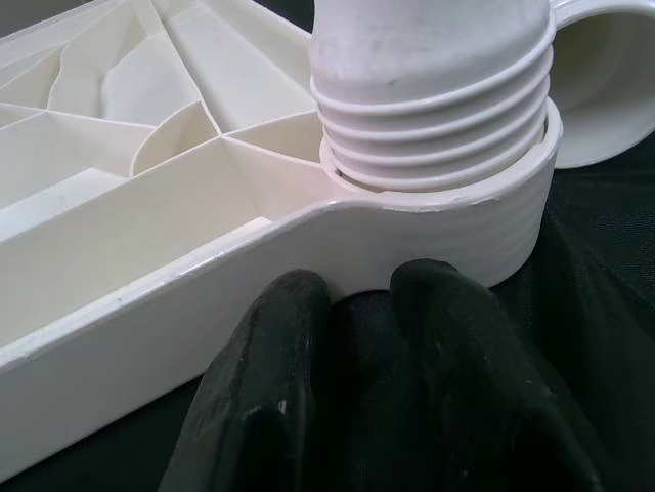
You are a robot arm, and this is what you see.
Any idea how far the threaded corner socket @ [450, 211] is from the spot at pixel [347, 470]? 57 millimeters.
Any idea how far the spot at pixel [612, 319] is from the spot at pixel [620, 204]? 40 millimeters.
Any idea how far the spot at pixel [96, 449] is from the spot at pixel [452, 19]? 121 millimeters.
